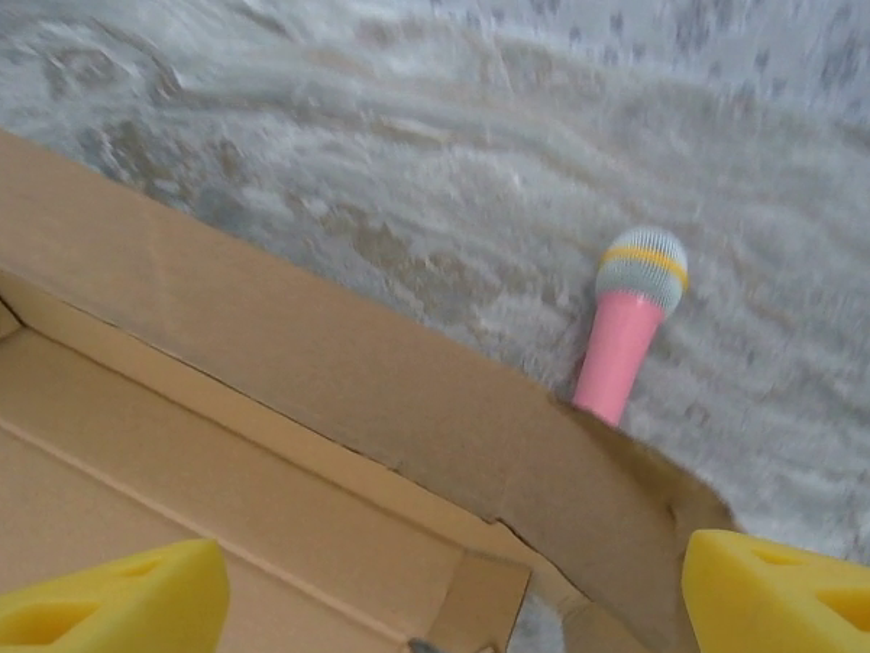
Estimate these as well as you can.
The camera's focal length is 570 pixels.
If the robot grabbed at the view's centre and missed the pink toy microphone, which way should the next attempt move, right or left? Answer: right
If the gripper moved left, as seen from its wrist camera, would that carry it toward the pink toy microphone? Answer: no
